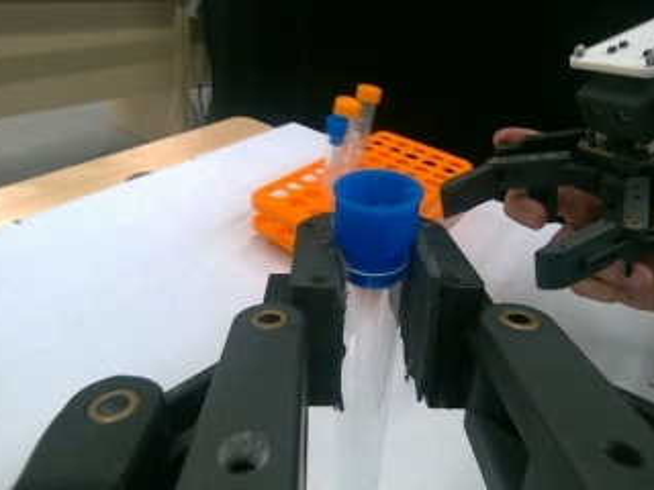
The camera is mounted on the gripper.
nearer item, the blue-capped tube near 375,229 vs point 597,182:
the blue-capped tube near 375,229
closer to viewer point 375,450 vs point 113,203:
point 375,450
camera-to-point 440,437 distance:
26.8 centimetres
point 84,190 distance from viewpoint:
46.7 centimetres
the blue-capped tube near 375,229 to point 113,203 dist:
40.0 centimetres
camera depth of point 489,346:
6.9 centimetres
